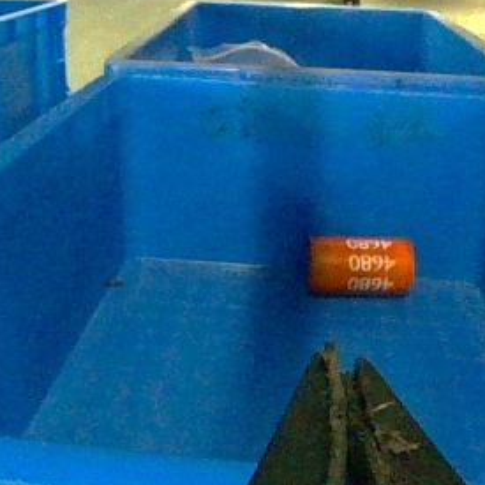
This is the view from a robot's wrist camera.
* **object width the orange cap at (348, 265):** 4.4 cm.
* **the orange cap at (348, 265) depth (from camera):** 52.3 cm.
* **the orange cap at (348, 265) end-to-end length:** 7.8 cm.
